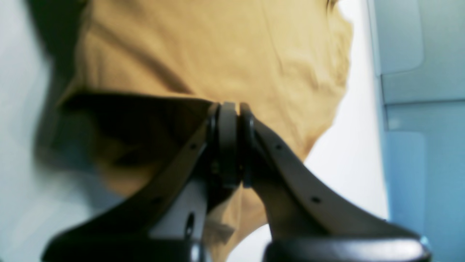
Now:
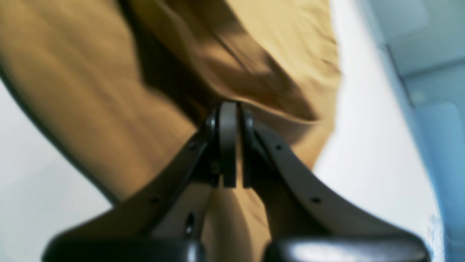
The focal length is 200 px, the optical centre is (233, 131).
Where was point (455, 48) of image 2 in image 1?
[430, 92]
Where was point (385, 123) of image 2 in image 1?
[367, 135]
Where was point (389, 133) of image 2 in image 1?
[368, 144]
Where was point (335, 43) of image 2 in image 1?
[347, 63]
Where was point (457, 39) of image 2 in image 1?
[433, 84]
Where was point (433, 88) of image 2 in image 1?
[407, 118]
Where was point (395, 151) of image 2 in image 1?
[369, 158]
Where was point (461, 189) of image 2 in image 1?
[411, 205]
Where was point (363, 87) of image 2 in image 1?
[358, 103]
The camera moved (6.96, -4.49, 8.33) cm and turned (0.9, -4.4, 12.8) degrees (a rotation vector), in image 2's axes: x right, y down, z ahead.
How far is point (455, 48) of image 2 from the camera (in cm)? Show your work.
Match in image 1: (430, 92)
Lens distortion: too large to triangulate
Depth ≈ 40.1 cm
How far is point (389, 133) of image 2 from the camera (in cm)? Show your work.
Match in image 1: (368, 144)
Lens distortion: small
With the camera's turn undone = (368, 144) rotated by (-0.9, 4.4, -12.8) degrees = (391, 114)
Parallax in y = 114 - 133 = -19 px
Pixels from centre = 114 - 131 = -17 px
Depth = (focal length · move down - pixels from centre · move ahead) / parallax = (200 · (-4.49) - (-17) · 8.33) / (-19) = (-898 - (-141.61)) / (-19) = -756.39 / (-19) = 39.8 cm
